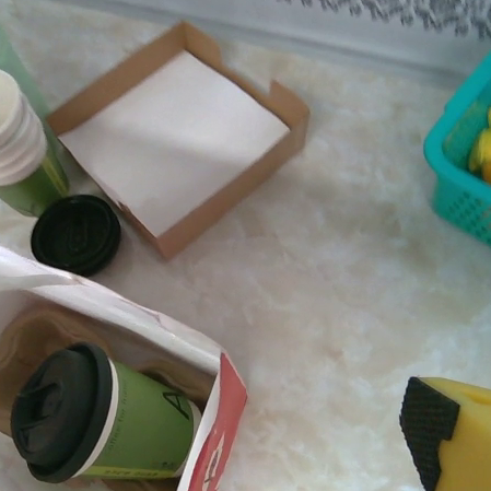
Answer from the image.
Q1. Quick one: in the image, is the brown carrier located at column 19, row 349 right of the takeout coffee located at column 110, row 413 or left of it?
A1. left

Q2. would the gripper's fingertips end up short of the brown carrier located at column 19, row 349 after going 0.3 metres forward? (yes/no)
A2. no

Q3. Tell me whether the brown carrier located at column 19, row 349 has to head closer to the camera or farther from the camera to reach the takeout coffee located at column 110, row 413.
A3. closer

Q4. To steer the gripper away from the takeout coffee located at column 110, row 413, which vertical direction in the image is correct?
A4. up

